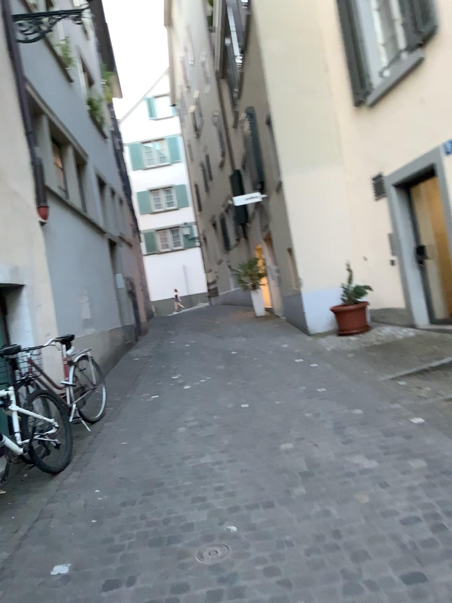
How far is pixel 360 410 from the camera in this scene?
4121mm

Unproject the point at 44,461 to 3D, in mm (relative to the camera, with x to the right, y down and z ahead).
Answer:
(-1354, 1253, 3768)

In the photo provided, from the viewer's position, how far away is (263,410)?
4566mm

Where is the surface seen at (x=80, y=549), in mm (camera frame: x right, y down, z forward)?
(-763, 1337, 2641)

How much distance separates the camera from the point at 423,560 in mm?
2135

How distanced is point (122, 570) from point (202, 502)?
26.5 inches

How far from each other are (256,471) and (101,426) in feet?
7.06

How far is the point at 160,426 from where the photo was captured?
4.59 metres

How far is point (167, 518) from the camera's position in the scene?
9.27 ft

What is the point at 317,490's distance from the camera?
2.88 metres

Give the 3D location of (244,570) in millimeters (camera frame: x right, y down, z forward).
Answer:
(90, 1242, 2264)

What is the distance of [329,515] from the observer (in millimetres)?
2594

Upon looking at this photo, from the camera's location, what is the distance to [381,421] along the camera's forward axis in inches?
149

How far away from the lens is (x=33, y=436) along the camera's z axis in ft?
11.9

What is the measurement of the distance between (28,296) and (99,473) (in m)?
1.91

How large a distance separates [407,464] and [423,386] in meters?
1.60
